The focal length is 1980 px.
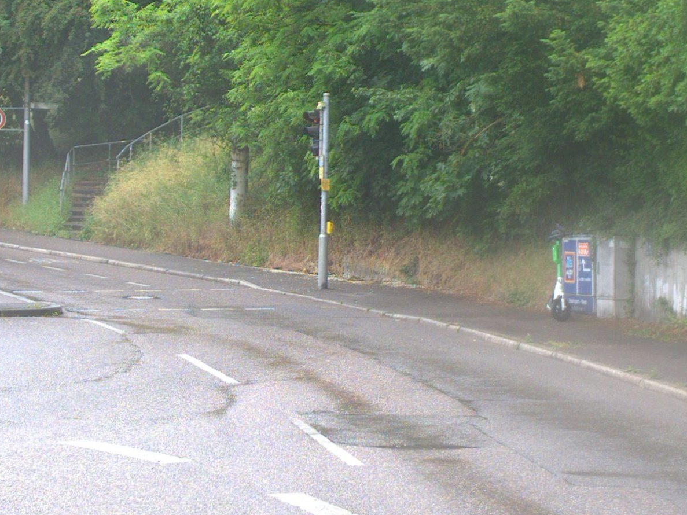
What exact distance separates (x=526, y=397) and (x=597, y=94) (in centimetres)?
799

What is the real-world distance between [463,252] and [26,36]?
2093 centimetres

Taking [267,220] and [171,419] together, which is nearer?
[171,419]

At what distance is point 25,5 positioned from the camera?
51.8 m

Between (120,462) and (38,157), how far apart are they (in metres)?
43.9

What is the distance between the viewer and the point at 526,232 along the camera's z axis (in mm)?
31611

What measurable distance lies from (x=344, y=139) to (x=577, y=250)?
25.7ft

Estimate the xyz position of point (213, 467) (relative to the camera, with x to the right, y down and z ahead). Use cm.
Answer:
(-84, 135, 1277)

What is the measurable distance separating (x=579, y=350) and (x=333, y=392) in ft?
16.5

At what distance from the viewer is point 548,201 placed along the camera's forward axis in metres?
31.1

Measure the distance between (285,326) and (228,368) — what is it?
616 cm

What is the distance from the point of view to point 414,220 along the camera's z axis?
119 feet

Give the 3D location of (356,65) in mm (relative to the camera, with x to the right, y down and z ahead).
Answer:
(233, -3304, 34314)

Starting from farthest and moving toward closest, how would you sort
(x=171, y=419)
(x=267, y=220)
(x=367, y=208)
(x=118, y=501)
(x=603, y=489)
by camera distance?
(x=267, y=220) > (x=367, y=208) > (x=171, y=419) > (x=603, y=489) > (x=118, y=501)

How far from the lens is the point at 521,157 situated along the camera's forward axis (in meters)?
32.3

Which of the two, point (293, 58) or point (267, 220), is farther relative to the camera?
point (267, 220)

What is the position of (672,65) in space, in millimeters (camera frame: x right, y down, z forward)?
(3643, -2115, 22093)

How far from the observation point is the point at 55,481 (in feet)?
39.1

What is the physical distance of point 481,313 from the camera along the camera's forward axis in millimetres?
28199

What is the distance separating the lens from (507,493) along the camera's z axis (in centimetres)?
1193

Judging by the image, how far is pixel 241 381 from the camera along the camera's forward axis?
18968mm

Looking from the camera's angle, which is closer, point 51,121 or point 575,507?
point 575,507

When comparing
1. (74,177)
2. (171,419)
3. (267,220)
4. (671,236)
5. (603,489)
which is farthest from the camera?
(74,177)
